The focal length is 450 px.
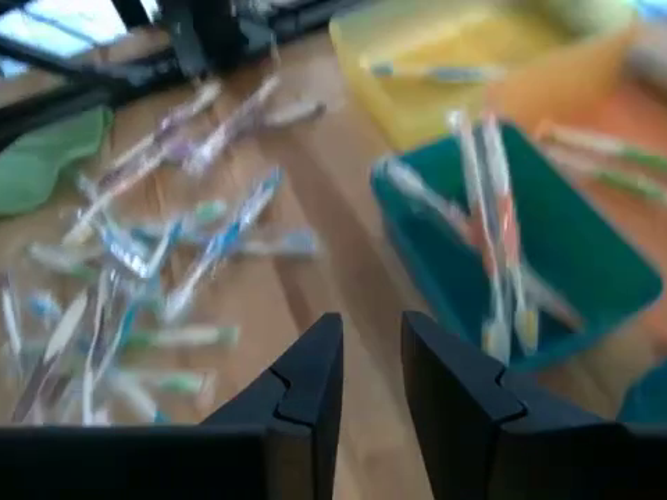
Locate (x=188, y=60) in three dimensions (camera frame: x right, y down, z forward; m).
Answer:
(-0.183, -0.239, 0.564)

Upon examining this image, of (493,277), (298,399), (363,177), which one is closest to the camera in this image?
(298,399)

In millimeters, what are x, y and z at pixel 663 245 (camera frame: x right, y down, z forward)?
(257, -4, 346)

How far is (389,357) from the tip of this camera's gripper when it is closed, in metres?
0.235

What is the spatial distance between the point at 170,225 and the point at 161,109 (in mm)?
214

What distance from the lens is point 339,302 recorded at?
367mm

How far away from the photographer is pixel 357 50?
20.22 inches

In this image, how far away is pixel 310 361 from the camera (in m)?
0.076

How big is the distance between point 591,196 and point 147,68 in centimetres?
53.1

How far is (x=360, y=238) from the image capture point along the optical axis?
39.9 cm

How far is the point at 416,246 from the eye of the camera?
37.6 centimetres

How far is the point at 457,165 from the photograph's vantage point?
370 millimetres

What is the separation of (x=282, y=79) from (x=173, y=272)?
28.3 cm

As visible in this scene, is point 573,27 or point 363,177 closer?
point 363,177

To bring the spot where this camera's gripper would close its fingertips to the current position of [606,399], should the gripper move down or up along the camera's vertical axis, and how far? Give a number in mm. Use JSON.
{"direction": "down", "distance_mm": 80}

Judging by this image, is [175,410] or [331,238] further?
[331,238]

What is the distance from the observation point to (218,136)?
1.614ft

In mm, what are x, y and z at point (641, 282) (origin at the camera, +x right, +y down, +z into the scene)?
(190, 20, 274)

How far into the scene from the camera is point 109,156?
1.698 ft

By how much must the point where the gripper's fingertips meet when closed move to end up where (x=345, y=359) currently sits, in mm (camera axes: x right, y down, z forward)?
(-2, 63, 229)

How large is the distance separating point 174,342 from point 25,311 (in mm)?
145

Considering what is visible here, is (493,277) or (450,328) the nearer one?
(450,328)

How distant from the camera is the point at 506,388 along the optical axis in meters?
0.066

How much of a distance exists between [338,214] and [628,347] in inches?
9.82

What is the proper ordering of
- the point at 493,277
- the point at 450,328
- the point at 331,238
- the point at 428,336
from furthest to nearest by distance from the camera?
the point at 331,238 > the point at 493,277 > the point at 450,328 > the point at 428,336

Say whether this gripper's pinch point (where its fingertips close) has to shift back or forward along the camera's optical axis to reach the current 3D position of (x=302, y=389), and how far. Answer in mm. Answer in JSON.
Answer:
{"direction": "back", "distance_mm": 42}

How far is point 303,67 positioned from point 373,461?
45.5 centimetres
